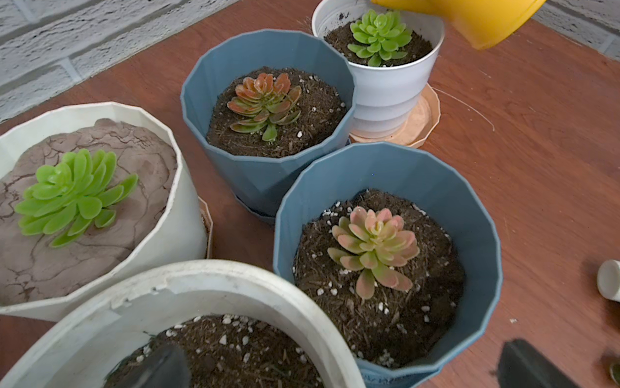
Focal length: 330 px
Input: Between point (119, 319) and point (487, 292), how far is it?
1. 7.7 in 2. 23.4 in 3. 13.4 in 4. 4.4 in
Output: 1.
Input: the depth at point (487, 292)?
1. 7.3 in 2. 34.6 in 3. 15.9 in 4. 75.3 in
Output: 1.
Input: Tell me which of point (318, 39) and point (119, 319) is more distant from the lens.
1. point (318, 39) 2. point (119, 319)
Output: 1.
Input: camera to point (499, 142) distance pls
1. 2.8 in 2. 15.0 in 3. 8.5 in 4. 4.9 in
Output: 2.
